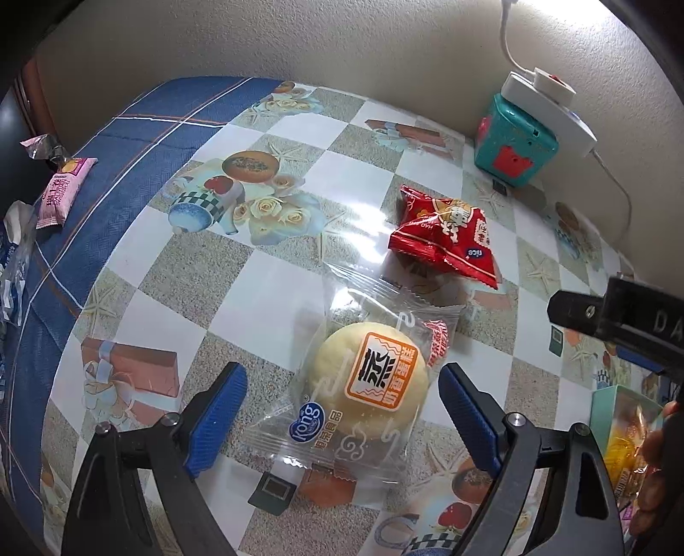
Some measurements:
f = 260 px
Question: How far does the camera sit from the spot at pixel <480, 344>?
Answer: 15.9 centimeters

Question: how far away is the spot at pixel <387, 117> from the camera in this shot
Answer: 25.2 centimeters

Question: How far is the spot at pixel <340, 205> from me, looking through this camera?
Answer: 18.8 centimeters

Question: How much distance separates the camera from the spot at pixel <423, 108>?
Answer: 26.2 centimeters

Question: Given the spot at pixel <480, 285> and the spot at pixel <398, 497>, return the one farther from the camera.
Answer: The spot at pixel <480, 285>

Question: What is the distance between the camera and the spot at pixel <313, 260>?
Answer: 16.7 centimeters

Question: How far is the spot at pixel <398, 497> located from the spot at pixel <387, 117>?
Answer: 35.0 centimeters

